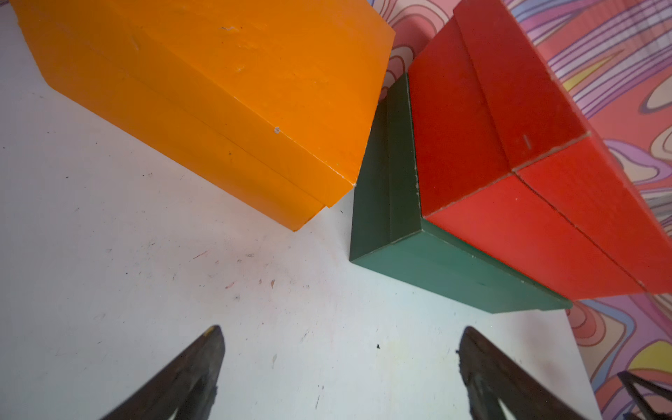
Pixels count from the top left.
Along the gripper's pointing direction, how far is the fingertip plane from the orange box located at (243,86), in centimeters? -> 12.0 cm.
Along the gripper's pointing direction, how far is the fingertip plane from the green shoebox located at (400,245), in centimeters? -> 13.6 cm.
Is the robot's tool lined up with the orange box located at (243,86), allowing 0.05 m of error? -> No.
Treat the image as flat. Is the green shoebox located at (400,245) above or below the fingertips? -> Above.
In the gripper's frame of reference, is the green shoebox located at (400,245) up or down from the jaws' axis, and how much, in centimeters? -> Down: 5.4 cm.
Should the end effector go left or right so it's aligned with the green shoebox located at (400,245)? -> Right.
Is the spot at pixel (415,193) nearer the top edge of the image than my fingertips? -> Yes.
